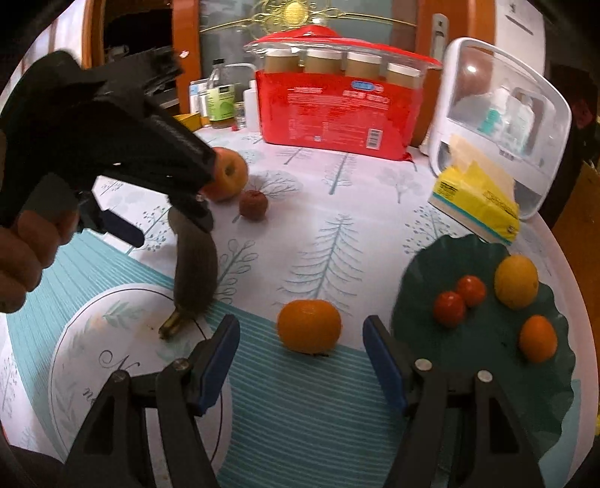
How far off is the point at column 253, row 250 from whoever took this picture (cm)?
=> 21.2 centimeters from the camera.
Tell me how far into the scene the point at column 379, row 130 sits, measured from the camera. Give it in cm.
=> Approximately 33.5 centimeters.
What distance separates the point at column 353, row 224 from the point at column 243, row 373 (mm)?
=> 182 millimeters or so.
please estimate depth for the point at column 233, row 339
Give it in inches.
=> It's about 4.1 inches away.
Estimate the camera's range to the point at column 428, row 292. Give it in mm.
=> It's roughly 166 millimeters from the lens.
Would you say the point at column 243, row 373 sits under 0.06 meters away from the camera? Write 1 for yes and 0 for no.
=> 0
